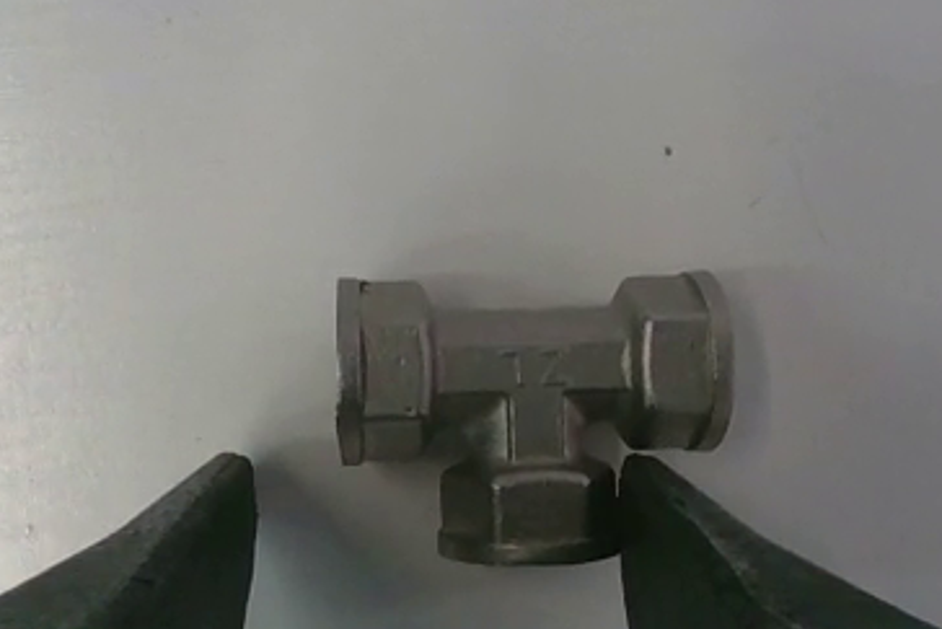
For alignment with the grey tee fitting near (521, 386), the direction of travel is right.
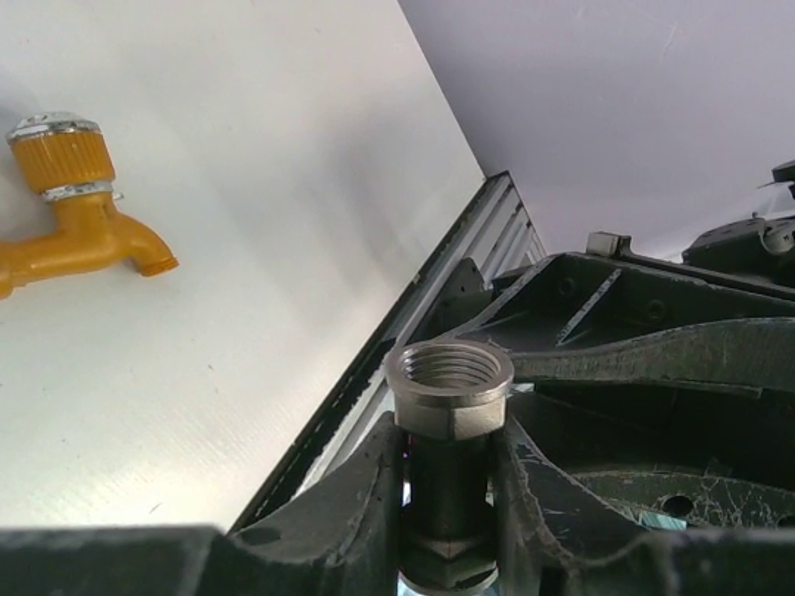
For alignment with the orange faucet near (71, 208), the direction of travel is left.
